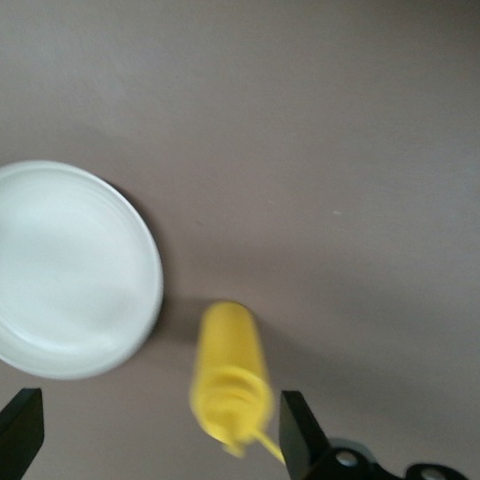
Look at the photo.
range to the yellow squeeze bottle: 9.5 in
the yellow squeeze bottle left/right of gripper: Right
